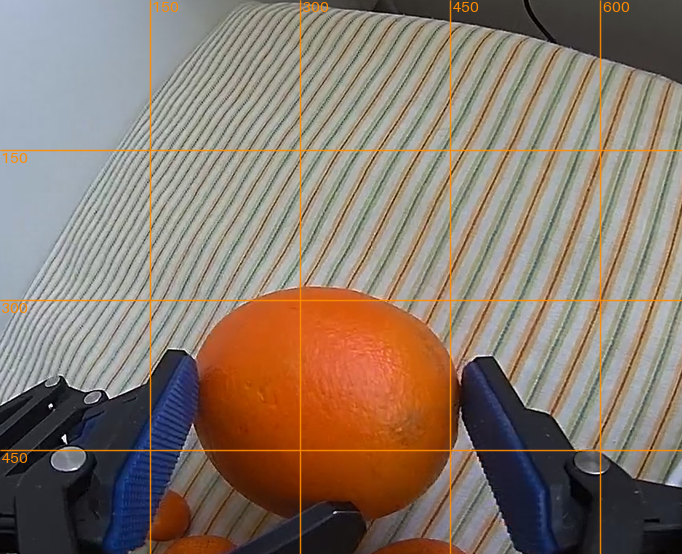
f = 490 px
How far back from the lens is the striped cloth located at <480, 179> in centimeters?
18.0 cm
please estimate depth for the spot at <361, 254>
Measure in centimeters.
19.0 cm
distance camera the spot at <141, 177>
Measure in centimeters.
26.8 cm
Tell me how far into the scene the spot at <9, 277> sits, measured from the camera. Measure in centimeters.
27.9 cm
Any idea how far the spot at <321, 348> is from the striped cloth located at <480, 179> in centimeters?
10.9 cm
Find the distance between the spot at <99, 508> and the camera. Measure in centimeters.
6.4 cm
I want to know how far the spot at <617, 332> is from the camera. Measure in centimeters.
13.9 cm
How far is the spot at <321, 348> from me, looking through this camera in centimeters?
10.3 cm
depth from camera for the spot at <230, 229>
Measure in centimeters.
22.3 cm
